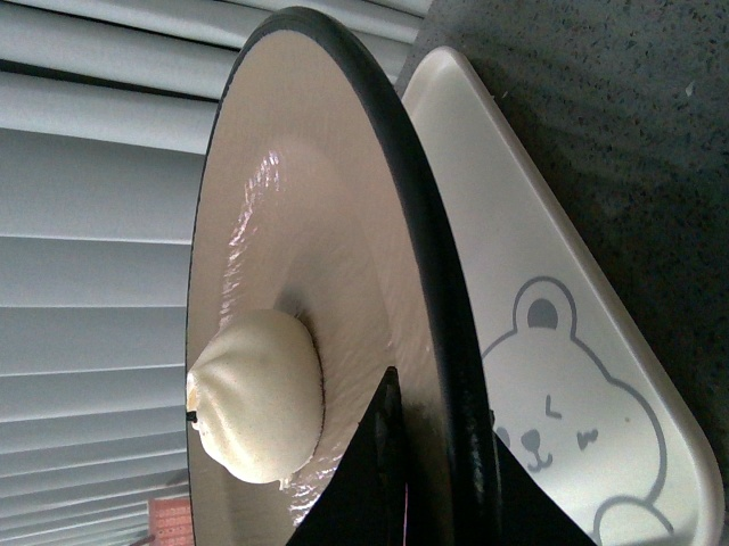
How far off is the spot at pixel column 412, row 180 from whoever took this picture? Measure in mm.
Approximately 67 millimetres
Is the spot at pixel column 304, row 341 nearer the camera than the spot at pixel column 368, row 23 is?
Yes
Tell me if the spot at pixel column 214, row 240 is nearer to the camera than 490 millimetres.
Yes
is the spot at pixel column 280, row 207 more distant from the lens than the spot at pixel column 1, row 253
No
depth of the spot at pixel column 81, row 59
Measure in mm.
Approximately 282 millimetres
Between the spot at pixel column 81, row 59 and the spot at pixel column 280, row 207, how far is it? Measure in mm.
Approximately 212 millimetres
